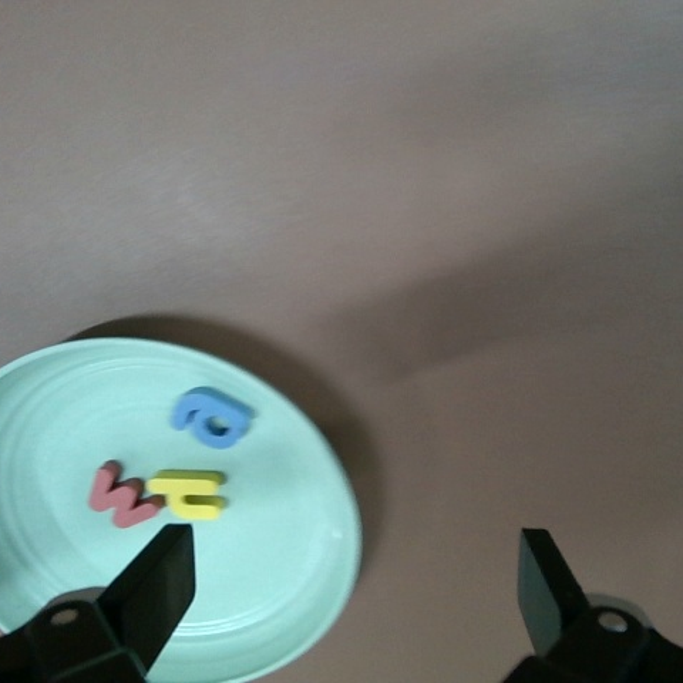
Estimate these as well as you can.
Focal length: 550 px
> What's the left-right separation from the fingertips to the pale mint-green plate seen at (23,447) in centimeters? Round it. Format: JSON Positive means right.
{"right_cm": -17}
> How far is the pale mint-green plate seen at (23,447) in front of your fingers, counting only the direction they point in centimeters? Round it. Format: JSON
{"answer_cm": 10}
